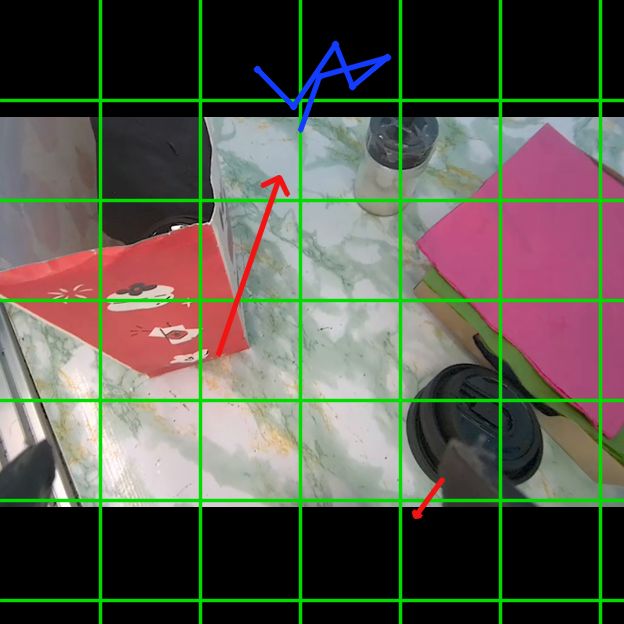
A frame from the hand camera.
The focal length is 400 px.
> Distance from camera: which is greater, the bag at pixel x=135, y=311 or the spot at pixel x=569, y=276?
The farther one is the spot at pixel x=569, y=276.
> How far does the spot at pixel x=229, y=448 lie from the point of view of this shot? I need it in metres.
Approximately 0.400 m.
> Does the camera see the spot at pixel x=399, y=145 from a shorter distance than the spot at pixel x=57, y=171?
no
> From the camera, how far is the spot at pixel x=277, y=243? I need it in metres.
The camera is 0.456 m from the spot at pixel x=277, y=243.
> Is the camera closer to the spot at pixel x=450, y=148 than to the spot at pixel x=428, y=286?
no
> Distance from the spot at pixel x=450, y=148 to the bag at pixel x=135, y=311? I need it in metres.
My estimate is 0.421 m.
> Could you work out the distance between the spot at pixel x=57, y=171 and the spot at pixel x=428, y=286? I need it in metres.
Around 0.353 m, point to point.
